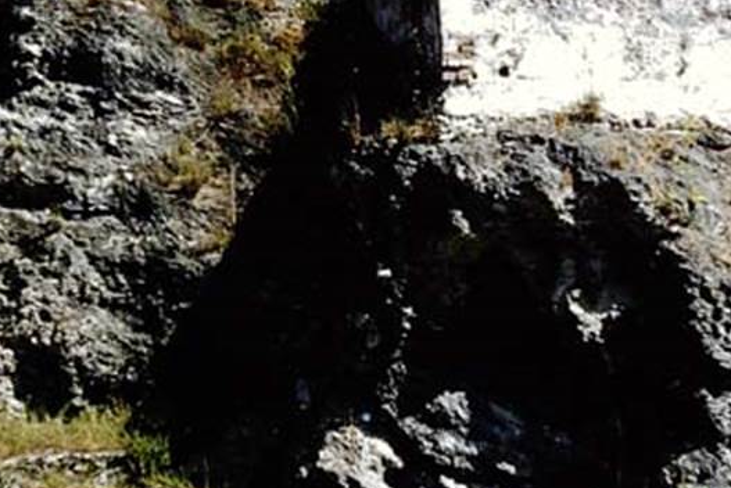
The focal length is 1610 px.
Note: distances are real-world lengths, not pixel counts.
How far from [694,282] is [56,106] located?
7.65 meters

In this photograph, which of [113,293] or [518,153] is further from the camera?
[113,293]

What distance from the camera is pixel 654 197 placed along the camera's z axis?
42.5ft

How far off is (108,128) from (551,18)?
17.3 feet

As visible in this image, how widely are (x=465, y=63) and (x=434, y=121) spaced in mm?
581

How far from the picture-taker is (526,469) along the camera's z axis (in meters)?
12.8

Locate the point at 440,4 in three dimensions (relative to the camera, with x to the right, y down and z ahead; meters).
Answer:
(0.65, -2.07, 14.02)

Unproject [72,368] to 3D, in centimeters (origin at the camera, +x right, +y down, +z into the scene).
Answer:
(-293, 125, 1619)

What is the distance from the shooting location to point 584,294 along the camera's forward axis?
13.0 meters

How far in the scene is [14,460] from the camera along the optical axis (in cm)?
1509

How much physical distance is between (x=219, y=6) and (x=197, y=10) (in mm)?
251

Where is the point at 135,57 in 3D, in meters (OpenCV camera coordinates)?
(-2.46, -2.00, 17.34)

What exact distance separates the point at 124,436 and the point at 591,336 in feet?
16.6

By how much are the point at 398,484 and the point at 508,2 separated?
4329mm

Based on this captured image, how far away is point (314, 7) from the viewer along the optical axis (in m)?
17.5

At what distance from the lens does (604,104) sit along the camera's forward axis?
14.0 metres

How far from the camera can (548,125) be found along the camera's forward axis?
13687mm

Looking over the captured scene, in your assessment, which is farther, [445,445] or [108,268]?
[108,268]

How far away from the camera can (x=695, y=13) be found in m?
14.4

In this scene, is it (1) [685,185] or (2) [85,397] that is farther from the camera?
(2) [85,397]

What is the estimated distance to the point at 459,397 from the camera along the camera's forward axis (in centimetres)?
1316
